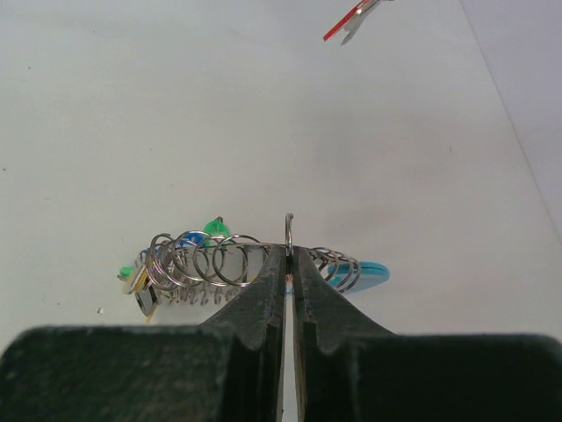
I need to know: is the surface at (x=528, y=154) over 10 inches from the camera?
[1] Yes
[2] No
[1]
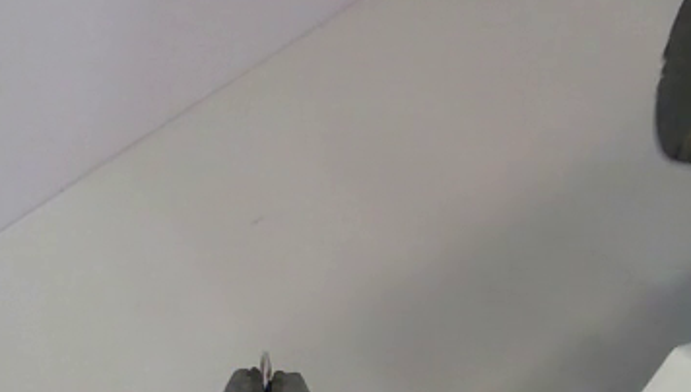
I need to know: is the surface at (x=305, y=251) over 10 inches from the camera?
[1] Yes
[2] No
[1]
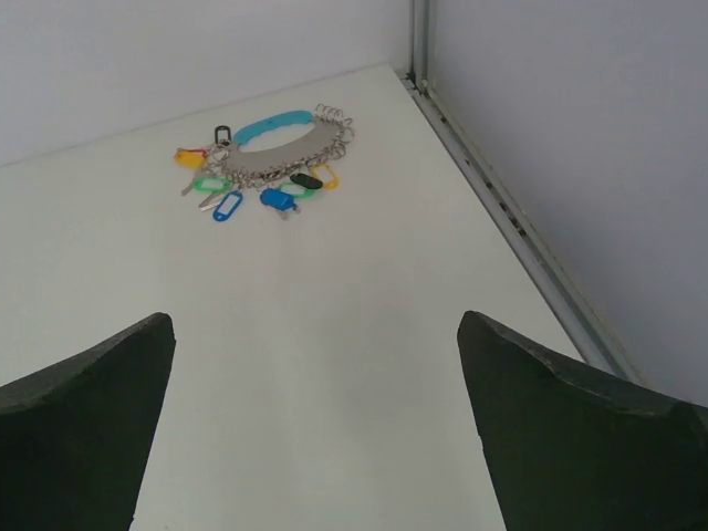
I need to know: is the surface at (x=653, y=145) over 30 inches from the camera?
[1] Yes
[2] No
[2]
